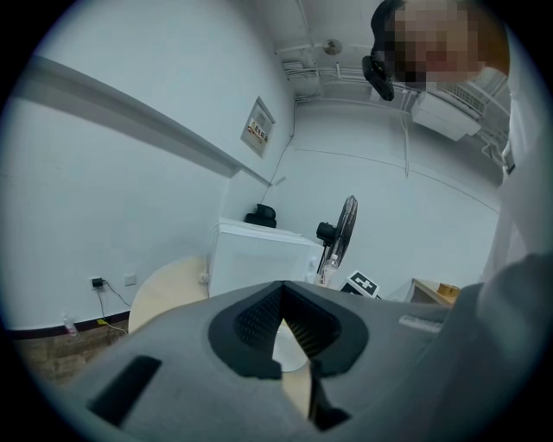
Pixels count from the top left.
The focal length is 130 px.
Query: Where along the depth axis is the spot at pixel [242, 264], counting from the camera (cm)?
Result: 41.1 centimetres
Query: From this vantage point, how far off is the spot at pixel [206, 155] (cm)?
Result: 99.3 centimetres
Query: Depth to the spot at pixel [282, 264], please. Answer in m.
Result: 0.484 metres
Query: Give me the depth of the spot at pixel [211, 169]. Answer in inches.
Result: 42.5 inches
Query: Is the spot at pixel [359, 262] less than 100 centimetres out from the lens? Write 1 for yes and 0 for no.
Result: 0
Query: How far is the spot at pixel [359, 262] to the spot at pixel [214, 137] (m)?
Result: 2.018 metres
